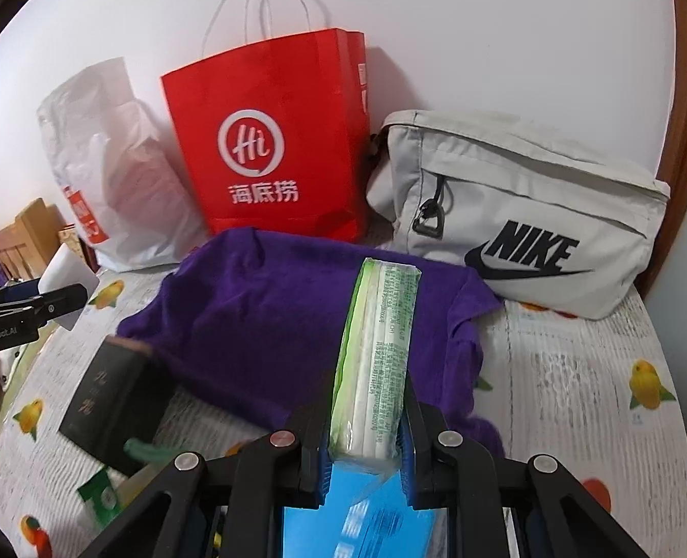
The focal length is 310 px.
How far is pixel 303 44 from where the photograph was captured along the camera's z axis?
24.5 centimetres

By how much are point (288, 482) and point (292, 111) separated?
0.325m

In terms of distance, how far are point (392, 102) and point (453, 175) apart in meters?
0.177

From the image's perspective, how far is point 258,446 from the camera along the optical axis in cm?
7.0

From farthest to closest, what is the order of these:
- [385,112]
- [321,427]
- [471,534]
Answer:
[385,112] → [321,427] → [471,534]

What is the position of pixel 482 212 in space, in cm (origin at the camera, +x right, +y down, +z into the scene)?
(13.0, -6.5, 27.3)

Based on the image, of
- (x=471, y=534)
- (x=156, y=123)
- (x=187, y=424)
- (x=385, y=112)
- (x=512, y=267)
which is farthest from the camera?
(x=156, y=123)

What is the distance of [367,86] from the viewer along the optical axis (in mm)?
365

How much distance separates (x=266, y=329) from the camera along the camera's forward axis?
318 millimetres

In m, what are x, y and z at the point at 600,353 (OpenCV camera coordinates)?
(0.275, 0.076, 0.246)

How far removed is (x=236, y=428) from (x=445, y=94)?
452 millimetres

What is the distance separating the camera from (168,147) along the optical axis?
0.465 m

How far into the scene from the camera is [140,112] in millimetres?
323

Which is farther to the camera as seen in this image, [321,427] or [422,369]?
[422,369]

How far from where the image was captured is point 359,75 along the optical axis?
313 millimetres

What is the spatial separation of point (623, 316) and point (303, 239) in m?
0.420

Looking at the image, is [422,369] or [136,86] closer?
[422,369]

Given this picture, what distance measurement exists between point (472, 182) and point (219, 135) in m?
0.286

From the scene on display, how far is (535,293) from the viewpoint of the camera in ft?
0.946

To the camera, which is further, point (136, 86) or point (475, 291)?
point (136, 86)

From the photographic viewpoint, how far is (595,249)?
23.9cm

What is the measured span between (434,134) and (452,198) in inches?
2.61

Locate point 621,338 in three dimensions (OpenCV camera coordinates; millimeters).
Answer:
(322, 64, 253)
